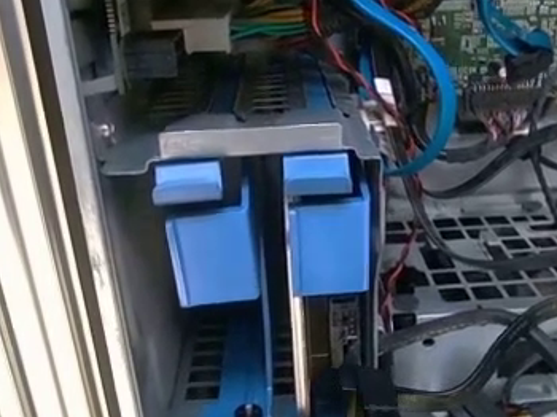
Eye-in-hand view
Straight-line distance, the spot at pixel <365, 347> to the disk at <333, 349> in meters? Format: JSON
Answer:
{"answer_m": 0.010}
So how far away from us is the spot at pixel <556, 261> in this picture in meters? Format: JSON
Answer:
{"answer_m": 0.269}
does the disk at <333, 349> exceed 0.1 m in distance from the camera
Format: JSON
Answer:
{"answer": true}
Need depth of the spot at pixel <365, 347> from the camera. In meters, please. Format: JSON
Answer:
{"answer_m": 0.184}
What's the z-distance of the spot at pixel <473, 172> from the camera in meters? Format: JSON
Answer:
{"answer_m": 0.308}
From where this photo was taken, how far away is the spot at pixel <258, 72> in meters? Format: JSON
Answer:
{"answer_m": 0.223}
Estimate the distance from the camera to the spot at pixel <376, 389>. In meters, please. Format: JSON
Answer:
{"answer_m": 0.139}
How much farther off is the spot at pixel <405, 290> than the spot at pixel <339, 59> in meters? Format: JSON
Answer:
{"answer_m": 0.043}
